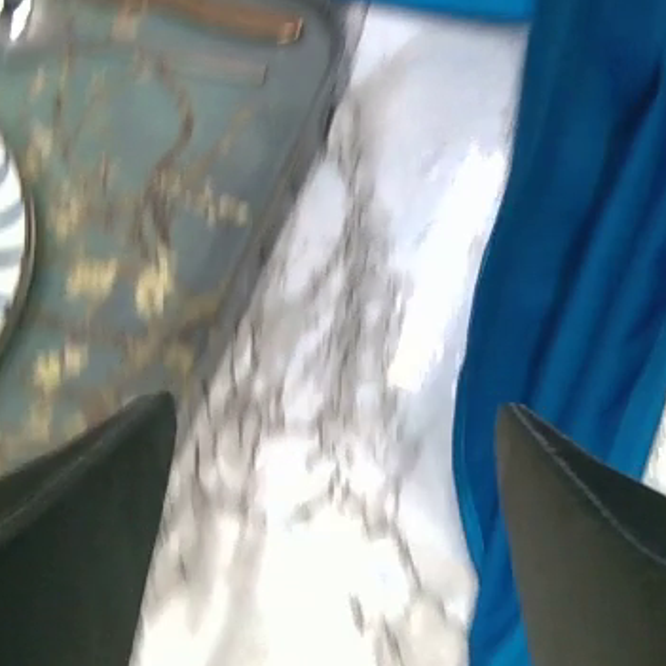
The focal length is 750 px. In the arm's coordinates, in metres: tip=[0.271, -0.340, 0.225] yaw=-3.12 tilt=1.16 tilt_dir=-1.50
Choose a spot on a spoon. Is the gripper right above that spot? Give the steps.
Spoon: pixel (21, 23)
Going straight down, the gripper lands at: (405, 491)
Offset right in the image ≈ -0.210 m
Offset up in the image ≈ 0.261 m
Image right, in the arm's axes = (cos(yaw), sin(yaw)) = (cos(-3.12), sin(-3.12)) = (-1.000, -0.022)
Image up, in the arm's axes = (-sin(yaw), cos(yaw)) = (0.022, -1.000)
Move = offset right × image right + offset up × image up = -0.210 × (-1.000, -0.022) + 0.261 × (0.022, -1.000) = (0.216, -0.256) m
Goal = tip + move = (0.271, -0.340) + (0.216, -0.256) = (0.487, -0.596) m
Distance to move = √(0.216² + (-0.256)²) = 0.335 m
Lined up (within 0.02 m)? 0.335 ≥ 0.02, so no
